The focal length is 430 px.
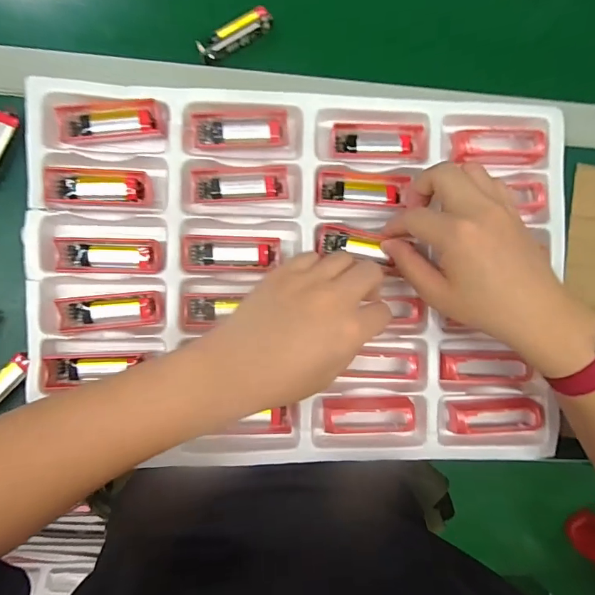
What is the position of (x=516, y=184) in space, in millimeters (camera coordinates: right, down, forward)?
(200, -103, 391)

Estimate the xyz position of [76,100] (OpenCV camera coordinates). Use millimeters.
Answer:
(-178, -159, 349)

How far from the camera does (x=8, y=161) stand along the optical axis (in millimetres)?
357

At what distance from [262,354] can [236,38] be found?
27.9 cm

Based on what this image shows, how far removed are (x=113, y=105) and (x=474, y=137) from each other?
0.314 m

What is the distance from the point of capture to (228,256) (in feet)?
1.185

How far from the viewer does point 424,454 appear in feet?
1.226

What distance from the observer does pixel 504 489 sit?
1407 mm

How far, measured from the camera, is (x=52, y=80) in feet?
1.143

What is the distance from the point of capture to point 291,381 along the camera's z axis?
0.947ft

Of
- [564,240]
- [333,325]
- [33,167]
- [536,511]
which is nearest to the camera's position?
[333,325]

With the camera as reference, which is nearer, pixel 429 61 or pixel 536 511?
pixel 429 61

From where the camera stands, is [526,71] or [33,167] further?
[526,71]

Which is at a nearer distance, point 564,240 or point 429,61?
point 564,240

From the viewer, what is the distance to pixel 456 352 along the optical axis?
0.371 meters

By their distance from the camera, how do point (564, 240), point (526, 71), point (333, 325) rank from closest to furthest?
point (333, 325)
point (564, 240)
point (526, 71)

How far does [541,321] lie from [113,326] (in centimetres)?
32.6

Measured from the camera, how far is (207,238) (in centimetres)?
36.0

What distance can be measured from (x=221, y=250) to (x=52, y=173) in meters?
0.149

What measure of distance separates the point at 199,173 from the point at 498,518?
153.2 centimetres

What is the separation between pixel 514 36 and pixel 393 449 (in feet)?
1.600

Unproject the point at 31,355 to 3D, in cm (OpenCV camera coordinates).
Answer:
(-21.4, 4.6, 34.6)

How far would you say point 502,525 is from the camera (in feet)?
4.593
